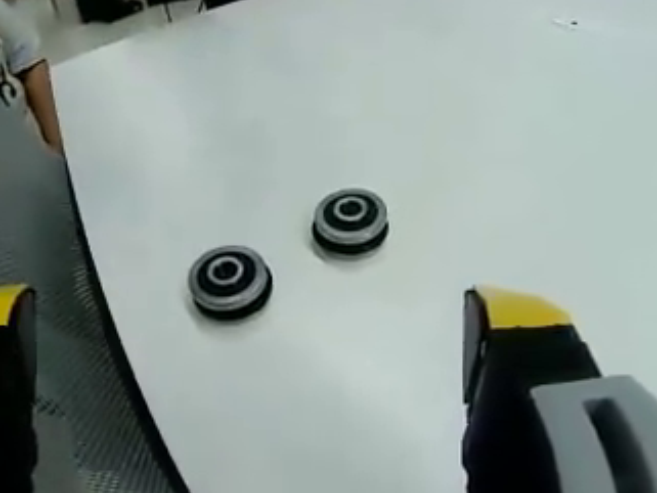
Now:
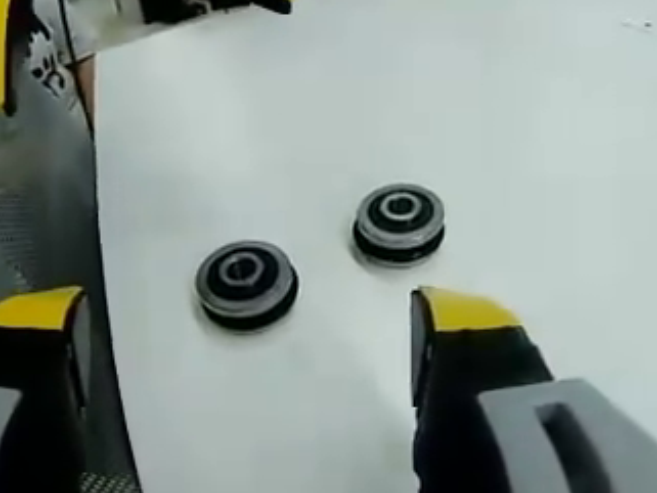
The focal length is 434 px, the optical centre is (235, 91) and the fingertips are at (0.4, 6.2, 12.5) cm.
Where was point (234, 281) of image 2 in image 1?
[220, 280]
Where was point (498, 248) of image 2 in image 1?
[446, 239]
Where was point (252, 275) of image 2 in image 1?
[235, 274]
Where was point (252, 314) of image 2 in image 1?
[238, 307]
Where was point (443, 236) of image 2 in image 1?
[387, 231]
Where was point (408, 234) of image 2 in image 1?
[358, 231]
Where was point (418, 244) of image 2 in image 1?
[367, 239]
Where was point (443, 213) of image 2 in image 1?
[386, 212]
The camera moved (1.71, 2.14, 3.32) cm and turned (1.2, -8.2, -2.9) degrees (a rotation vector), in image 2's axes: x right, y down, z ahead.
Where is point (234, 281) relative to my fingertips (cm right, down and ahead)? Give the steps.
Match in image 1: (220, 280)
Lens distortion: noticeable, but triangulation still works here
With the camera's turn undone = (220, 280) rotated by (-1.2, 8.2, 2.9) degrees = (272, 292)
Shift in x = 272 - 234 = 38 px
Pixels from centre = 272 - 235 = 37 px
Depth = (focal length * move right - pixels from centre * move ahead) / shift = (434 * 1.71 - 37 * 3.32) / 38 = (742.14 - 122.84) / 38 = 619.3 / 38 = 16.3 cm
Right of the camera ≈ -0.1 cm
Down from the camera ≈ 7.6 cm
Offset = (right, down, depth) - fingertips = (-0.1, 7.6, 16.3) - (0.4, 6.2, 12.5) = (-0.5, 1.4, 3.8) cm
Between the fingers? no
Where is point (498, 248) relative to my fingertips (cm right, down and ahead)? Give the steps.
Match in image 1: (446, 239)
Lens distortion: too large to triangulate
Depth by eye ≈ 16.5 cm
Right of the camera ≈ 12.1 cm
Down from the camera ≈ 7.3 cm
Offset = (right, down, depth) - fingertips = (12.1, 7.3, 16.5) - (0.4, 6.2, 12.5) = (11.7, 1.1, 4.0) cm
Between the fingers? no
